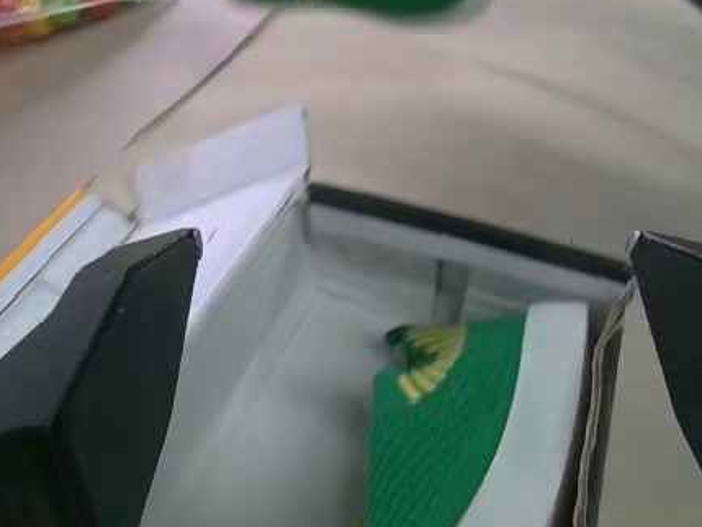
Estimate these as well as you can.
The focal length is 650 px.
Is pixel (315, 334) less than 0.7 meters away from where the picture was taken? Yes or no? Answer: Yes
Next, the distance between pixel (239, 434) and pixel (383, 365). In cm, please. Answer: 6.8 centimeters
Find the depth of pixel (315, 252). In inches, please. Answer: 11.4 inches
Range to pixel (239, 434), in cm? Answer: 26.8 centimeters
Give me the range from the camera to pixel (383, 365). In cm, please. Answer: 28.8 centimeters
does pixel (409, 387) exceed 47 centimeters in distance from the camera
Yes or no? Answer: No
